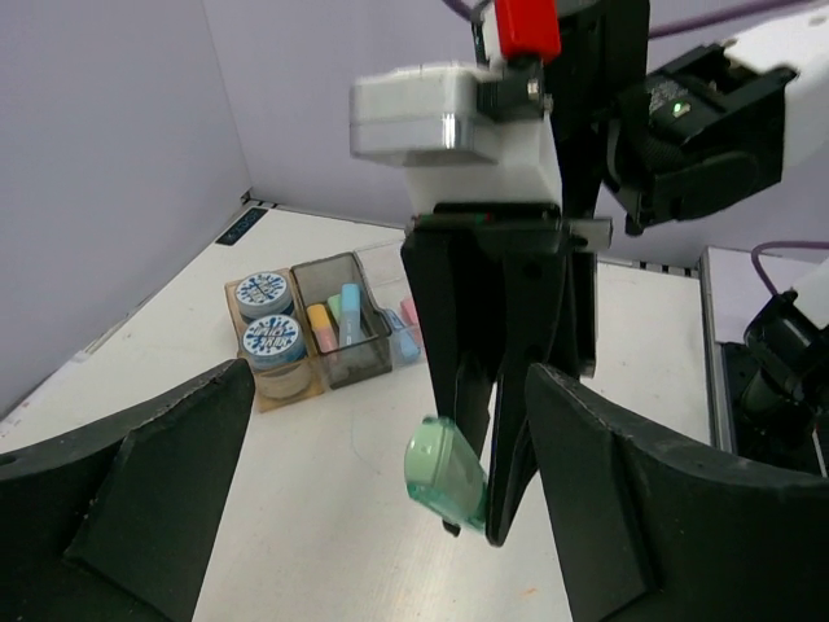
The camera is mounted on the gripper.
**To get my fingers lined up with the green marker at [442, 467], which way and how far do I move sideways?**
1.7 cm right

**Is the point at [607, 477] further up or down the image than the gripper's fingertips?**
down

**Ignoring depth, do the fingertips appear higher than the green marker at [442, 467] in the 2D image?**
yes

